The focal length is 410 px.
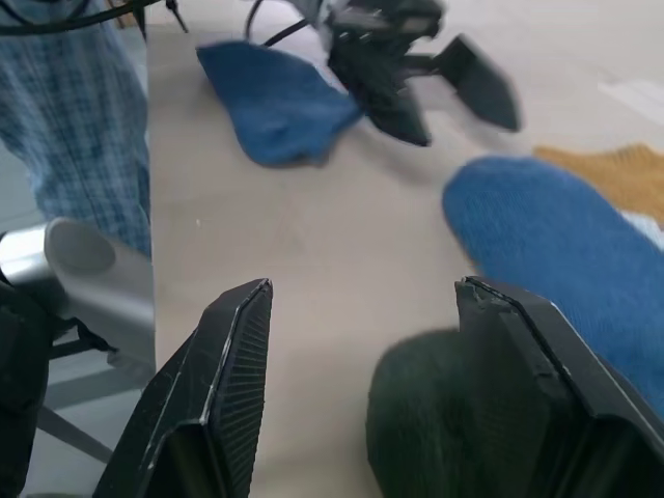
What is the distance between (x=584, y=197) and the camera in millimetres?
193

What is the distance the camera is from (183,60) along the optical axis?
0.345 metres

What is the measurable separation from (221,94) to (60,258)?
7.60 inches

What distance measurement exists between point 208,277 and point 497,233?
0.442ft

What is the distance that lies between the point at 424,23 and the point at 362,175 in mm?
96

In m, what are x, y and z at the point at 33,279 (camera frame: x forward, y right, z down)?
(0.321, -0.234, 0.025)

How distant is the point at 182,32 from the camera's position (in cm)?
38.4

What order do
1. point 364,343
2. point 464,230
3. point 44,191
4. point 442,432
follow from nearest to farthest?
point 442,432 → point 364,343 → point 464,230 → point 44,191

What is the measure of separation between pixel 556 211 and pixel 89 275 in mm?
347

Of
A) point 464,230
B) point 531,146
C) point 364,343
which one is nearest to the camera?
point 364,343

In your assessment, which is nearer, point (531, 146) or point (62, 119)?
point (531, 146)

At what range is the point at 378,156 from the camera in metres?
0.251

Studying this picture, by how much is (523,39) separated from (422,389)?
0.393 metres

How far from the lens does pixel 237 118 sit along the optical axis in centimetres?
25.9

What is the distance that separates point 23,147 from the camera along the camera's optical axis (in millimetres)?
630

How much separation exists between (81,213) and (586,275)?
2.550 ft

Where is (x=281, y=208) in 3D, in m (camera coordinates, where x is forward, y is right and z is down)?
(0.218, -0.025, -0.022)

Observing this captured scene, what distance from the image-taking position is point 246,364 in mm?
74

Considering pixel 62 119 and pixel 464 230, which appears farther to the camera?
pixel 62 119

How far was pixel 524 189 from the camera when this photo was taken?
7.88 inches

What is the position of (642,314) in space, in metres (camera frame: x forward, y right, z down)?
(0.146, 0.114, 0.024)

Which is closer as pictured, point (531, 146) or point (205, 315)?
point (205, 315)

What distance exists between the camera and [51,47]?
0.527m
